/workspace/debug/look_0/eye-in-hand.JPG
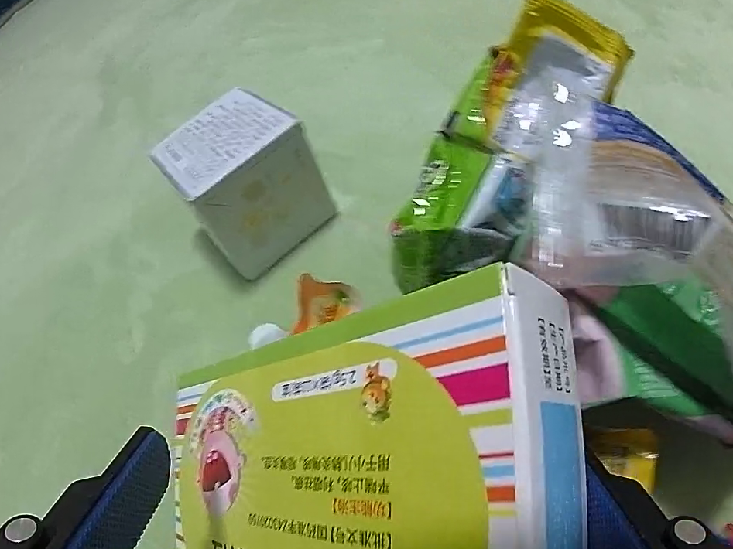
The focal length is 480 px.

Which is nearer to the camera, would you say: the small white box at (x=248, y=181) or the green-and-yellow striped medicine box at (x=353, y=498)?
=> the green-and-yellow striped medicine box
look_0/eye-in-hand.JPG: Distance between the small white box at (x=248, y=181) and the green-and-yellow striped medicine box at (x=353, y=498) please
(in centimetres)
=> roughly 13.4 centimetres
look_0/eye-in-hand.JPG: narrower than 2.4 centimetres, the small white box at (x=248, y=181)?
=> nope
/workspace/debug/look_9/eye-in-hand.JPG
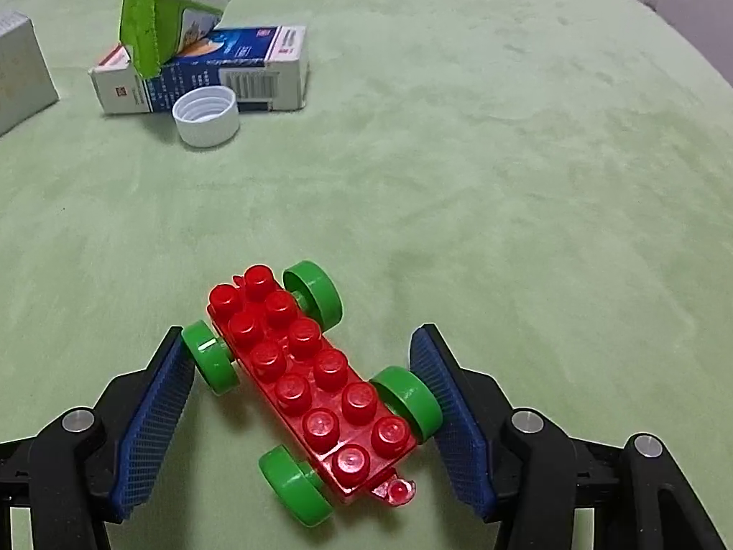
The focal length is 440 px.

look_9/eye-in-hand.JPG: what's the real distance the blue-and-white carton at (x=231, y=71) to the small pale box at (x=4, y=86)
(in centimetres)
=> roughly 15.2 centimetres
